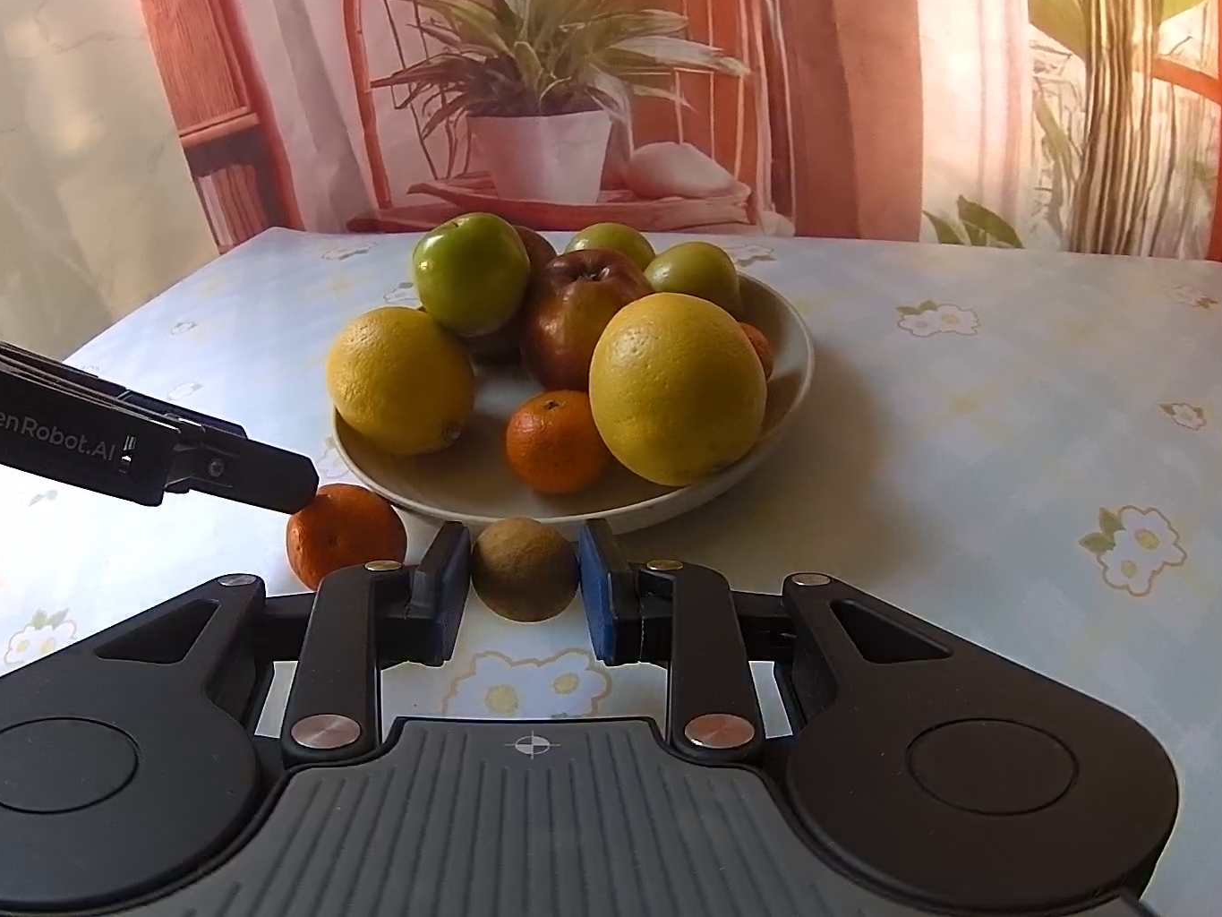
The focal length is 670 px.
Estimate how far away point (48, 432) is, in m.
0.114
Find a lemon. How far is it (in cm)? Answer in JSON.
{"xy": [677, 377], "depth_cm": 18.1}
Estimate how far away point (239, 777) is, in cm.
4.7
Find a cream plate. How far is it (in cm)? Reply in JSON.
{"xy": [467, 482], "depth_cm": 24.6}
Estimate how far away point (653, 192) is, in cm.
54.0
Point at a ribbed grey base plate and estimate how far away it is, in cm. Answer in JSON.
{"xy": [473, 818], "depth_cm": 4.6}
